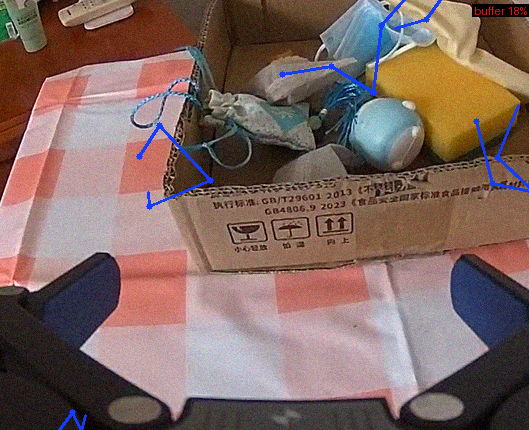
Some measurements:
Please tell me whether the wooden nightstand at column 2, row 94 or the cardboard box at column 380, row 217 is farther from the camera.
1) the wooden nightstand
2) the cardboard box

1

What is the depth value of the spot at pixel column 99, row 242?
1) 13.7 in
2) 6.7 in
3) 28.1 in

1

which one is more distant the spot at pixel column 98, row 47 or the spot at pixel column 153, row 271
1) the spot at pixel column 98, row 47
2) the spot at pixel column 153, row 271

1

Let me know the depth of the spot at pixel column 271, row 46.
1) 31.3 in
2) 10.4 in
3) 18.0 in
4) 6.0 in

3

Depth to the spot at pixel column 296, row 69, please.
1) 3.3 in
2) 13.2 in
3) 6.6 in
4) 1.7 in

2

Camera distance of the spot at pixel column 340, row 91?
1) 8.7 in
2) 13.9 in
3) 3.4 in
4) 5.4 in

2

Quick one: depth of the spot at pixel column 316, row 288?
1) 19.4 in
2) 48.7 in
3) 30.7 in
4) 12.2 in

4

